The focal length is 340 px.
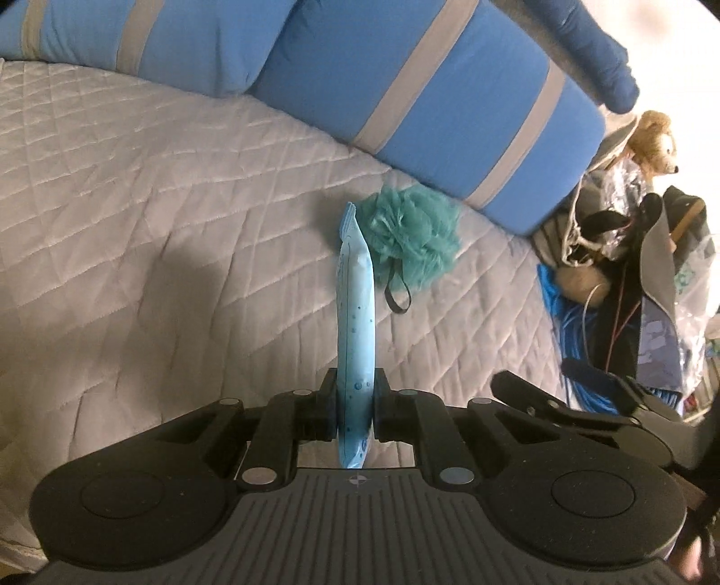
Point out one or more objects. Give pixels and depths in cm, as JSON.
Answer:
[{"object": "wipes pack", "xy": [357, 324], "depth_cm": 11.1}, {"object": "quilt", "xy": [158, 225], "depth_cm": 24.1}]

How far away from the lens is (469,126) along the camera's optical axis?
0.427m

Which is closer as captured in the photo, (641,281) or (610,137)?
(641,281)

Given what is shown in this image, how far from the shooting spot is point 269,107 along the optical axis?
0.402m

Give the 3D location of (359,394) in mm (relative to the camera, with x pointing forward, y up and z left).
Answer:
(108, -32, -1)

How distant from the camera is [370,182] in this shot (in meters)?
0.436

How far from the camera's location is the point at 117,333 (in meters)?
0.186

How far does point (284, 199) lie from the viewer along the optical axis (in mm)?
343

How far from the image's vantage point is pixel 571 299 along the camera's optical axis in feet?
1.762

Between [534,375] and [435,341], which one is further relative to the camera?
[534,375]

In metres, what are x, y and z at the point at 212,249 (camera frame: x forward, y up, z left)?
(0.263, 0.041, 0.122)

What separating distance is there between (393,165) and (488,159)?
15.3cm

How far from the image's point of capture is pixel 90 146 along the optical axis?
0.234 meters

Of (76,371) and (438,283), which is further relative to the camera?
(438,283)

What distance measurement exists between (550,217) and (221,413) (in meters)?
0.669

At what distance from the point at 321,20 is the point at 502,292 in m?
0.455

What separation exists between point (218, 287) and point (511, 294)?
16.28 inches

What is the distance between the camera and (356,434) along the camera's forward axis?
0.356 feet
